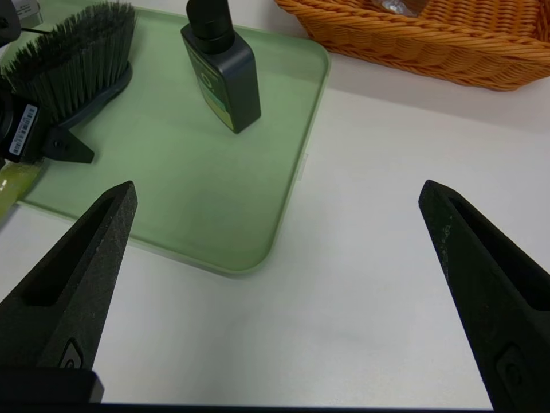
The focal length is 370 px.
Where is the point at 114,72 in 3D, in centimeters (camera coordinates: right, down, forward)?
(-17.3, -14.5, 38.8)

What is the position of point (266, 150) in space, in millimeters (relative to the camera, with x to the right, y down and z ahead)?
(-10, -57, 381)

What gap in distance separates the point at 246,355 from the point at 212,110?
0.250 meters

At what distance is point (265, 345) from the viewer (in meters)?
0.320

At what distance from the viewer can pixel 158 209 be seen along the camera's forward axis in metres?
0.362

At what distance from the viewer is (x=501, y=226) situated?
35.2cm

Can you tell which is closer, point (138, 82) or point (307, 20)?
point (307, 20)

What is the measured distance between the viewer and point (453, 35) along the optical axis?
1.042 feet

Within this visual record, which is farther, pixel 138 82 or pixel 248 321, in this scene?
pixel 138 82

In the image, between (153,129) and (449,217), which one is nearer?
(449,217)

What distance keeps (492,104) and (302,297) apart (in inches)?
10.87

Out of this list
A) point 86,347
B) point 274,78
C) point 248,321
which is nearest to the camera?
point 86,347

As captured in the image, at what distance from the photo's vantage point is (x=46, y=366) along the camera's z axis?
5.9 cm

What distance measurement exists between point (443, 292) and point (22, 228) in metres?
0.409

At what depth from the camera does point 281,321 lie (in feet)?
1.072

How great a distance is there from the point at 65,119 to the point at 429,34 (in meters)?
0.352

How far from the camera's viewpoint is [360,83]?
1.336ft

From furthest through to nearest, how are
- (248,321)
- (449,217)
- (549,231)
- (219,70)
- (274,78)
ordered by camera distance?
(274,78) > (549,231) > (248,321) > (219,70) > (449,217)

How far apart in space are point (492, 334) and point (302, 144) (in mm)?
314

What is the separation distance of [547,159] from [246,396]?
0.354m

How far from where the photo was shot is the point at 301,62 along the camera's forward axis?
416mm

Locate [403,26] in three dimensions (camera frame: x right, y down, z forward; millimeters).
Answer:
(107, -152, 322)

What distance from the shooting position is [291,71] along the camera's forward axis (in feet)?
1.353
